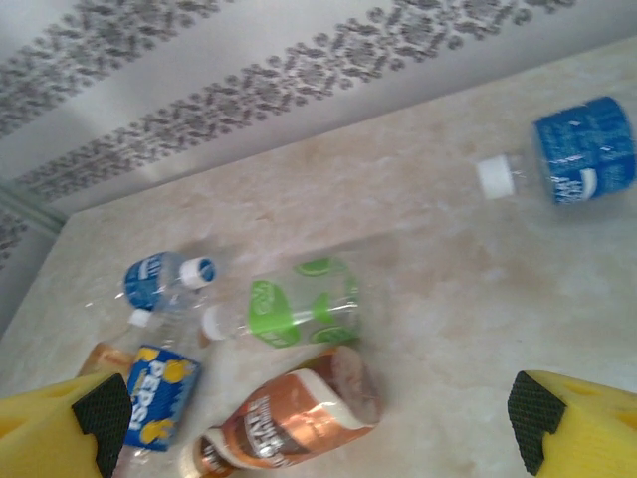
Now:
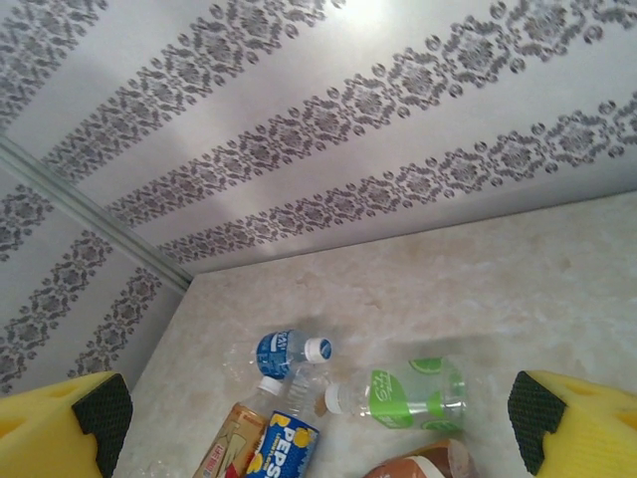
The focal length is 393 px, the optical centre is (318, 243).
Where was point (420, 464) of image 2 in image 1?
[302, 377]
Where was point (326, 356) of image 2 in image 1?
[208, 277]
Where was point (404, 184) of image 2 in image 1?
[294, 73]
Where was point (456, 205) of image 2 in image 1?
[355, 98]
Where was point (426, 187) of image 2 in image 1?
[320, 76]
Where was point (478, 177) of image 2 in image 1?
[377, 59]
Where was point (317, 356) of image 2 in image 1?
[194, 278]
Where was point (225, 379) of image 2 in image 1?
[100, 323]
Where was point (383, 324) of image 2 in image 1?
[275, 237]
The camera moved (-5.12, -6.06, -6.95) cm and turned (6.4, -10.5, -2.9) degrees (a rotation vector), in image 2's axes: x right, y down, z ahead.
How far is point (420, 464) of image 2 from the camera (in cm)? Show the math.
In image 1: (302, 377)
Lens distortion: small
Without the rotation = (302, 377) rotated by (-6.4, 10.5, 2.9) degrees = (367, 430)
Disparity in x = 367 - 420 = -53 px
Pixels from centre = 367 - 318 = 49 px
Depth = (focal length · move right - pixels from centre · move ahead) / disparity = (393 · (-5.12) - 49 · (-6.95)) / (-53) = (-2012.16 - (-340.55)) / (-53) = -1671.61 / (-53) = 31.5 cm
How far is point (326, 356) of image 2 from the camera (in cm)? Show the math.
In image 1: (208, 277)
Lens distortion: small
Without the rotation = (208, 277) rotated by (-6.4, 10.5, 2.9) degrees = (279, 316)
Disparity in x = 279 - 326 = -47 px
Pixels from centre = 279 - 318 = -39 px
Depth = (focal length · move right - pixels from centre · move ahead) / disparity = (393 · (-5.12) - (-39) · (-6.95)) / (-47) = (-2012.16 - 271.05) / (-47) = -2283.21 / (-47) = 48.6 cm
